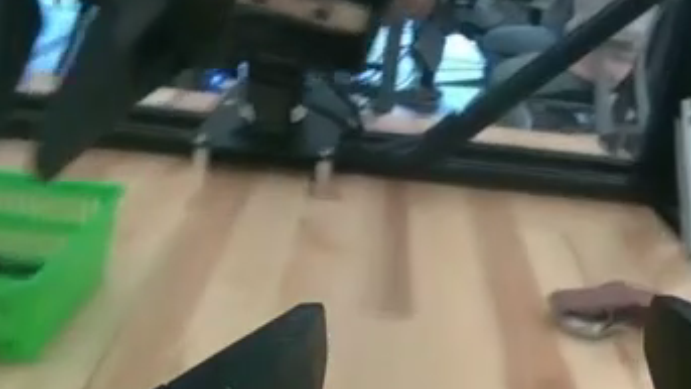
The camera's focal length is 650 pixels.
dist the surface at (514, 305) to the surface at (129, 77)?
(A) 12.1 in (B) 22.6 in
(A)
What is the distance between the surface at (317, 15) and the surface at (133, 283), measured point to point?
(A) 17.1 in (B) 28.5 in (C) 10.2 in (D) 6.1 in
(C)
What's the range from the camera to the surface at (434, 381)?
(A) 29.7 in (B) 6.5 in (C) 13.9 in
(C)
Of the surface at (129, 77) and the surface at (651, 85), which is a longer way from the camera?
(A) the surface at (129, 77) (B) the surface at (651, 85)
(B)
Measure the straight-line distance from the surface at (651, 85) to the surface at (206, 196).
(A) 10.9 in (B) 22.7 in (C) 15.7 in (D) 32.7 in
(C)
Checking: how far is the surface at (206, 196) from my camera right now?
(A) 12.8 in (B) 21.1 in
(B)
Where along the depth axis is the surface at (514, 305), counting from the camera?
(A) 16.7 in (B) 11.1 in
(A)
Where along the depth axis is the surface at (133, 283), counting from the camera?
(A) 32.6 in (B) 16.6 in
(B)
